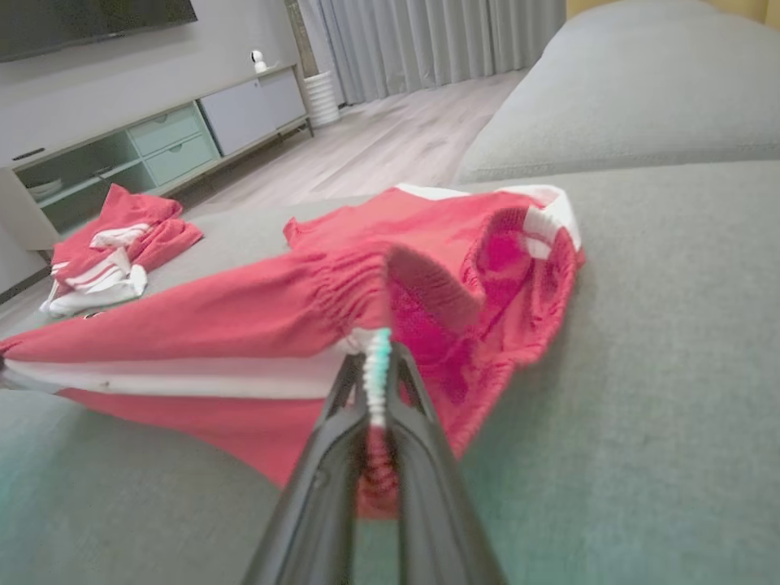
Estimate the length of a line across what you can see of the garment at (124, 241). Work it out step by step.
Real size ≈ 19.6 cm
Opposite edges: (48, 313), (169, 199)
Size in the image = √((169 - 48)² + (313 - 199)²) = 166 px
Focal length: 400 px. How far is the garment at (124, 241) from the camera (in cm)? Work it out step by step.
Distance from the camera = focal length × real size / size in the image = 400 × 19.6 / 166 = 47.2 cm
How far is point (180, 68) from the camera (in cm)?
238.0
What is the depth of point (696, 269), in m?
0.208
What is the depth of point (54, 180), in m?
1.744
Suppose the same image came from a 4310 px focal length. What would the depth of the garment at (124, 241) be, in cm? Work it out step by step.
Distance from the camera = focal length × real size / size in the image = 4310 × 19.6 / 166 = 508.9 cm
